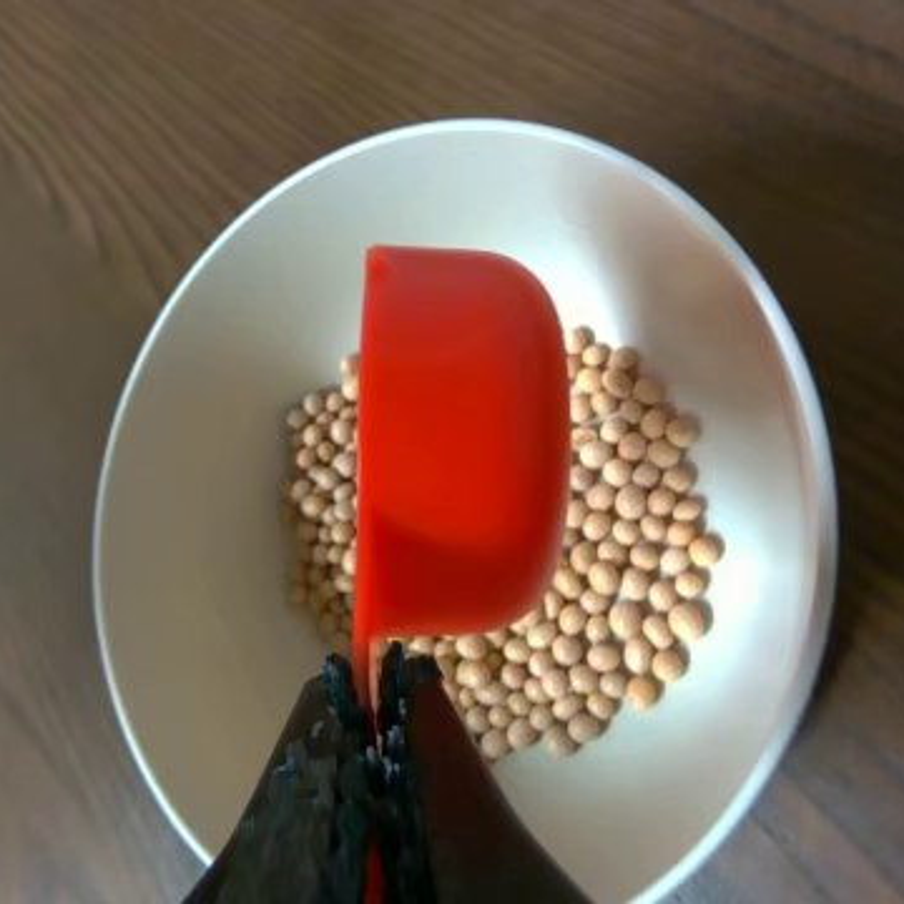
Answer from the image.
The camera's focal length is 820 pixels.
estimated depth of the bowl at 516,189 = 17.5 cm
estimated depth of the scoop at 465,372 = 10.0 cm
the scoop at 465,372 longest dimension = 5.2 cm
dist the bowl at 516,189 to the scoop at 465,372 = 9.0 cm
